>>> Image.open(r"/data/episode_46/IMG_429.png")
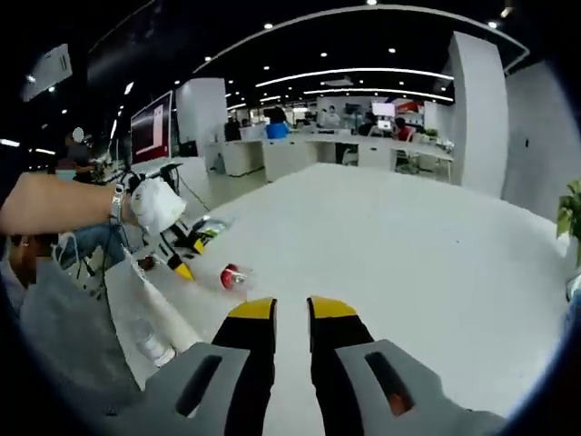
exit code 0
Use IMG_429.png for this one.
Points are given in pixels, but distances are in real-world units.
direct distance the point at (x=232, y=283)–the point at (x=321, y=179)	25 inches
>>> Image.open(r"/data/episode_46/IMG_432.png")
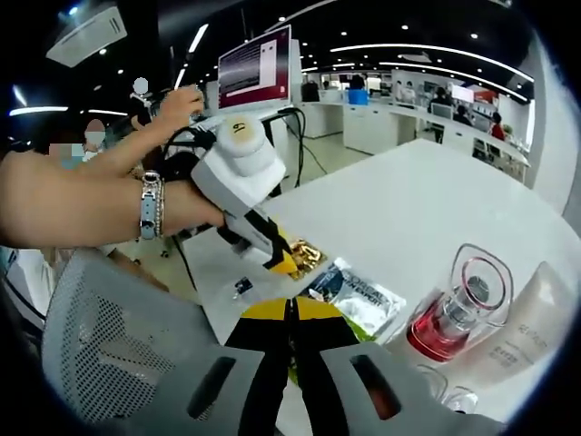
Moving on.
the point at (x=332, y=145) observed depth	121 inches
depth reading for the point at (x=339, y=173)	20 inches
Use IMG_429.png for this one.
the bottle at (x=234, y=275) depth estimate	11 inches
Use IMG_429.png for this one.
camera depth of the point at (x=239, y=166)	141 inches
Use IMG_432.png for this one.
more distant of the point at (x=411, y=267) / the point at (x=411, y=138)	The point at (x=411, y=138)
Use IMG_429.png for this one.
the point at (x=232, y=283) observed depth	12 inches
